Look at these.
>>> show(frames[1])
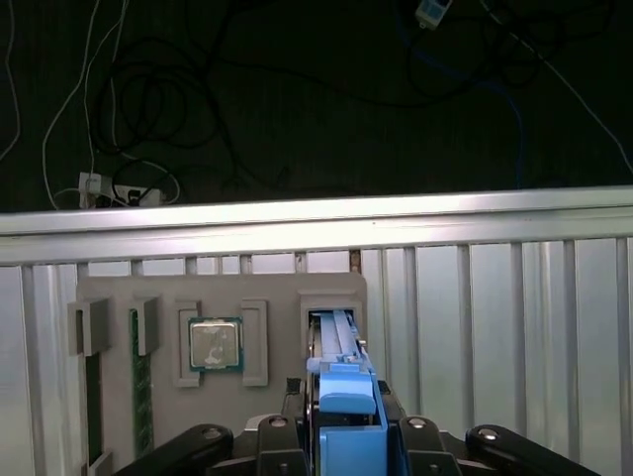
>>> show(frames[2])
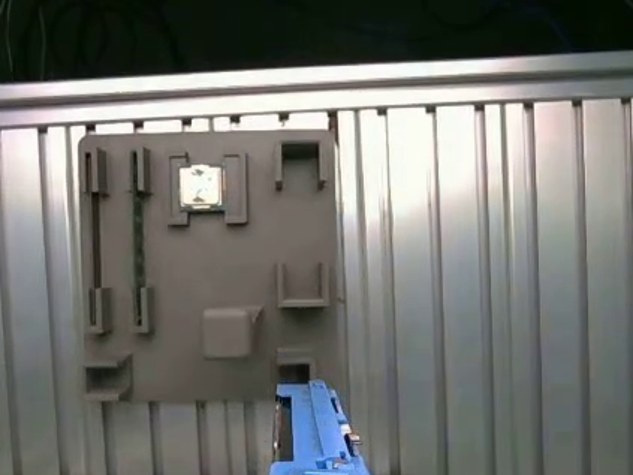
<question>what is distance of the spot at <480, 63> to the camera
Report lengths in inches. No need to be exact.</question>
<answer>20</answer>
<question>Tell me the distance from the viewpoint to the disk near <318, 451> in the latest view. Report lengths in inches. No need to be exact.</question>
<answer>7</answer>
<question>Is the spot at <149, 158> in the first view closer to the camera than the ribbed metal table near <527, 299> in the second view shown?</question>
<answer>No</answer>
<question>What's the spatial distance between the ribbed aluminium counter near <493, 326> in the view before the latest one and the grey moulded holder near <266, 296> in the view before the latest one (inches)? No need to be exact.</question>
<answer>7</answer>
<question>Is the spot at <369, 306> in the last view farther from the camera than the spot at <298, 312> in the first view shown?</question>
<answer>Yes</answer>
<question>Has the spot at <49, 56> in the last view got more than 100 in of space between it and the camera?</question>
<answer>No</answer>
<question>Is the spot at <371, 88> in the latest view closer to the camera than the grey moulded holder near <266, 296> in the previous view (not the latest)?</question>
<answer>No</answer>
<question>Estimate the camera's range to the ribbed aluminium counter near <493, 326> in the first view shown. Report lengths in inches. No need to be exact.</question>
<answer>12</answer>
